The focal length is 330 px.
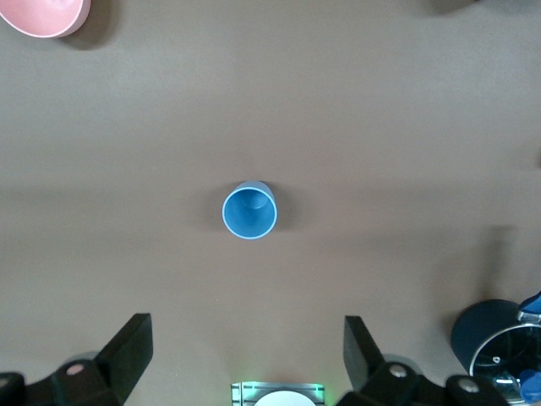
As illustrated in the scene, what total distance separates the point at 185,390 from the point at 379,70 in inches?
28.80

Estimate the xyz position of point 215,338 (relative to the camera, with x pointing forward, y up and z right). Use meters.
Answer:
(0.660, -0.272, -0.115)

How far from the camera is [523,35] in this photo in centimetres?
49.1

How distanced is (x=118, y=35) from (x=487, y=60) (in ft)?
1.883

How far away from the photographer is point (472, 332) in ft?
1.883

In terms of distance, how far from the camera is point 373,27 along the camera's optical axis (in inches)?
19.41

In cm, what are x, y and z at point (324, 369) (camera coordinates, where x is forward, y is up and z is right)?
(67.2, -34.1, 10.6)

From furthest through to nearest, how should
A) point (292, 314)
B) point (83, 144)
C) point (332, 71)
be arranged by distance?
1. point (292, 314)
2. point (83, 144)
3. point (332, 71)

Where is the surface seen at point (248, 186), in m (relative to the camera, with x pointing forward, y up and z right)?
(0.482, 0.026, -0.035)

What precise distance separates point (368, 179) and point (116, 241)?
1.546ft

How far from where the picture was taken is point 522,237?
1.899ft

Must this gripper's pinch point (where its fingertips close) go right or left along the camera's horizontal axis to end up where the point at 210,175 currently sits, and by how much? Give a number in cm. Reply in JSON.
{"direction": "left", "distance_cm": 9.6}

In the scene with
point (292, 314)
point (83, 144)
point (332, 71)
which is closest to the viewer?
point (332, 71)

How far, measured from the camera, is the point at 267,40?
502 millimetres

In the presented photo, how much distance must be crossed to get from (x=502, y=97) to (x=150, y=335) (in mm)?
604

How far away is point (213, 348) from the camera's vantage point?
0.666m

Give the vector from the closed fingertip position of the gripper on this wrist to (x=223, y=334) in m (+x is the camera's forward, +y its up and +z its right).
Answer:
(0.493, -0.202, -0.088)

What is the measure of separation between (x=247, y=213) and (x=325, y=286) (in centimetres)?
20.9

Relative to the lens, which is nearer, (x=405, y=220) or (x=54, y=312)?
(x=405, y=220)

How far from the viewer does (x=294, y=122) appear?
53.6 cm

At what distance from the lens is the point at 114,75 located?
523 millimetres

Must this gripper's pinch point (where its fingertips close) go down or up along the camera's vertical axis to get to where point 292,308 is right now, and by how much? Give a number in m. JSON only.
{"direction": "down", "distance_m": 0.142}

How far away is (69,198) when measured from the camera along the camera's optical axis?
0.584 meters

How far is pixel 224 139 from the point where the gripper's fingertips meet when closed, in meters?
0.424

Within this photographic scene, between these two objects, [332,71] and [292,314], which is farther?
[292,314]

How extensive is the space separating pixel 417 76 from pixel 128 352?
543mm
